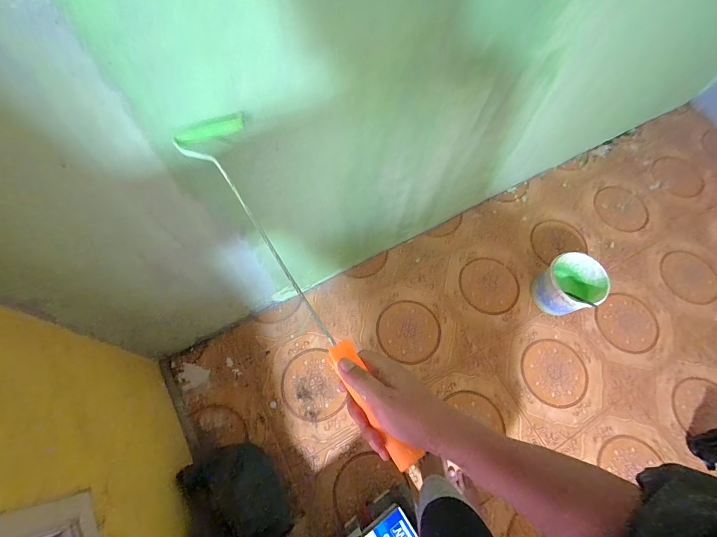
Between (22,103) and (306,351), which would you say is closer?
(22,103)

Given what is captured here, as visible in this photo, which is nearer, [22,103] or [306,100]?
[22,103]

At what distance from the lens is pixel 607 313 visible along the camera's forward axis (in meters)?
1.41

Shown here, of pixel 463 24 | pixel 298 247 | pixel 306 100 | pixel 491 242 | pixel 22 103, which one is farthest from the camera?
pixel 491 242

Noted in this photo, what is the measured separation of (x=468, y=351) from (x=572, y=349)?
0.41 metres

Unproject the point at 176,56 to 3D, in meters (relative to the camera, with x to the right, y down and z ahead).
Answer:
(-0.246, -0.288, 0.471)

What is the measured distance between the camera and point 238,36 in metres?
0.49

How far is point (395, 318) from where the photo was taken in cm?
139.0

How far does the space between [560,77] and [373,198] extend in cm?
74.6

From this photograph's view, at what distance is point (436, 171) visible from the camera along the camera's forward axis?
1.18 m

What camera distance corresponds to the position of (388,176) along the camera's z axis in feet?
3.44

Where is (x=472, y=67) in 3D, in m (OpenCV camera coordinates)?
(0.280, -0.493, 0.850)

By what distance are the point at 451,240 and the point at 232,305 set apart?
94.7 cm

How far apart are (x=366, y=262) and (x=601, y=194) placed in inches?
46.82

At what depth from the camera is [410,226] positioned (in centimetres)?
143.5

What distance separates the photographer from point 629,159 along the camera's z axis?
178.6cm

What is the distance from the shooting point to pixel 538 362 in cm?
132.0

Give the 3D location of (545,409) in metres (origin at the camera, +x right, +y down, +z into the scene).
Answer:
(0.674, 0.507, 1.255)

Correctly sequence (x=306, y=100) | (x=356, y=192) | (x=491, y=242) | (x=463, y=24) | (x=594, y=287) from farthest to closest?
(x=491, y=242) > (x=594, y=287) > (x=356, y=192) > (x=463, y=24) > (x=306, y=100)

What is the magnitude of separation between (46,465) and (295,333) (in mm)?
790

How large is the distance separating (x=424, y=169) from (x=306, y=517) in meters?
1.12

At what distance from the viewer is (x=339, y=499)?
1.08 m

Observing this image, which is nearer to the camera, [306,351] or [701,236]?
[306,351]
